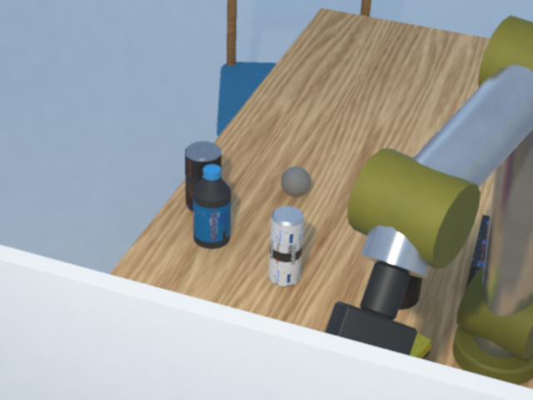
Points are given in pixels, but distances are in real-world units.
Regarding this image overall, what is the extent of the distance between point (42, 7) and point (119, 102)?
94.0cm

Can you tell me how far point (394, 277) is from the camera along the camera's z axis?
104.4 centimetres

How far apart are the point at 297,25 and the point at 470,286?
9.447 feet

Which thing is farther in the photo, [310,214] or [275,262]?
[310,214]

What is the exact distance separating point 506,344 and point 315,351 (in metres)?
0.617

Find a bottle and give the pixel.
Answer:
[211,209]

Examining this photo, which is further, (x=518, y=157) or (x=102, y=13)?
(x=102, y=13)

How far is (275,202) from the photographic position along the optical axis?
1.809 m

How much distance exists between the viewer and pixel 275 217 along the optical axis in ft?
5.064

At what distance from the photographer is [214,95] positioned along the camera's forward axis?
3.619 metres

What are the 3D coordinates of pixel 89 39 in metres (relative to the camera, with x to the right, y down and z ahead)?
(-0.731, -0.662, 3.970)

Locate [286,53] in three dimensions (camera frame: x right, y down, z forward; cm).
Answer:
(4.7, -35.4, 232.5)

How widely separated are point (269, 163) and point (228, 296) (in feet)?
1.354

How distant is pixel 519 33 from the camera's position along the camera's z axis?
1.112 metres

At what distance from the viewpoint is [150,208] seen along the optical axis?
3.006 m

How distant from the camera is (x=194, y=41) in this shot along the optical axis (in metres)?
3.992

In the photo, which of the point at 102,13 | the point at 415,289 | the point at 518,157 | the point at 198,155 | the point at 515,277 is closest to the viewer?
the point at 518,157

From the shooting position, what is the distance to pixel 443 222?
3.296 feet
